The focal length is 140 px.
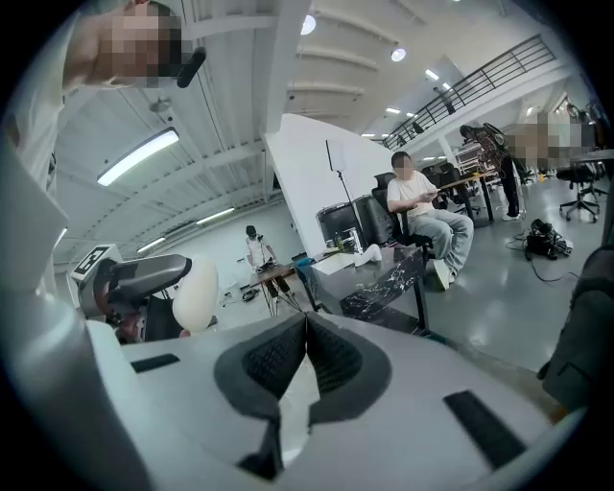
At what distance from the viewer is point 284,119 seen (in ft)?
8.899

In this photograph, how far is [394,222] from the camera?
1.433m

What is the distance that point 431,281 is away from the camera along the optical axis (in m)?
1.101

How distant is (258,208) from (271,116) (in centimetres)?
350.5

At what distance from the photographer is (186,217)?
340.7 cm

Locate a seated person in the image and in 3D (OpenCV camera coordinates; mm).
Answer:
(422, 216), at (1065, -250, 1114)

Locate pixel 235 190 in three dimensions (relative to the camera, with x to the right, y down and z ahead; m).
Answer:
(-1.969, -1.468, 3.639)

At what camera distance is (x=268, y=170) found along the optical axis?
2.828 metres

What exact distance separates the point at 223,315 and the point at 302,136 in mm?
4713

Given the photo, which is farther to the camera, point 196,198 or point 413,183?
point 196,198

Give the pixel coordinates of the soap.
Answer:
(197,292)

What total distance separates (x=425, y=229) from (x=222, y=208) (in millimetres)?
4685

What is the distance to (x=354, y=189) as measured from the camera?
298.3 cm

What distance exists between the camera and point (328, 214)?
7.175ft

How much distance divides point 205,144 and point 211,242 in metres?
3.490

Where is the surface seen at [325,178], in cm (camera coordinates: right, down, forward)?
(38.7, -132.3, 280.6)

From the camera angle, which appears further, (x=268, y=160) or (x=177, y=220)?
(x=177, y=220)

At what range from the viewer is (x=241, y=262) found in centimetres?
462.3

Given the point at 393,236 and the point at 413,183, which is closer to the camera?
the point at 413,183
